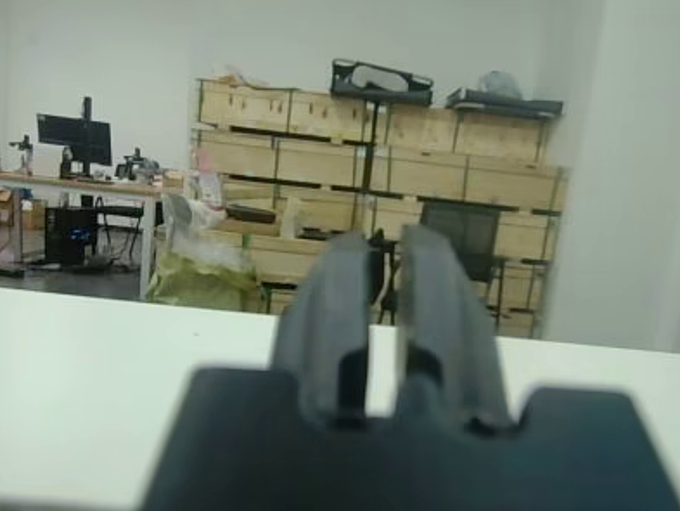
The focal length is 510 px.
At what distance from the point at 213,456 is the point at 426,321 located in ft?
0.126

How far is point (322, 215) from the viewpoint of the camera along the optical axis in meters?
2.749

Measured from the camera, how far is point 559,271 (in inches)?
93.71

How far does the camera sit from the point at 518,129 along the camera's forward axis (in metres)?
2.546

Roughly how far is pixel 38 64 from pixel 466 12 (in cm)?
391.4

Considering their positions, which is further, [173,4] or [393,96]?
[173,4]

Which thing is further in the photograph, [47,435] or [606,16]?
[606,16]

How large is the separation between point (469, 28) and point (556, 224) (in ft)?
4.052

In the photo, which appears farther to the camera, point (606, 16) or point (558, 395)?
point (606, 16)

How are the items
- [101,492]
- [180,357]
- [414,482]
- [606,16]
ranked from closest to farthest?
1. [414,482]
2. [101,492]
3. [180,357]
4. [606,16]

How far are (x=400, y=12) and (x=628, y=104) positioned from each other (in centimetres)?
133.7

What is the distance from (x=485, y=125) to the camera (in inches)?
100.49

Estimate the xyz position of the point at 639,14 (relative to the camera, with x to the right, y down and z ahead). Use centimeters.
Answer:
(128.7, -103.7, 214.7)

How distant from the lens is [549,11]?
8.994ft

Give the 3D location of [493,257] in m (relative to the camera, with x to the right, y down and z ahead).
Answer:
(0.752, 0.008, 2.446)

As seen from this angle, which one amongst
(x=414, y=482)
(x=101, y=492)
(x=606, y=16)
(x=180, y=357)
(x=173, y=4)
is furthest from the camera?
(x=173, y=4)

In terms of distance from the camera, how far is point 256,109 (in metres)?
2.753

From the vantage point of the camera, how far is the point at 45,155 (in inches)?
129.34

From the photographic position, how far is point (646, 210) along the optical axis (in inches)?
88.73

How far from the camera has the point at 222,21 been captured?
2955 millimetres

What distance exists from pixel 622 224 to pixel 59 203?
3882mm

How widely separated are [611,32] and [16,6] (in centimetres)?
500.1

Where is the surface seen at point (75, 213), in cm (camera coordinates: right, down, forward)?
(-201.9, -31.2, 411.3)
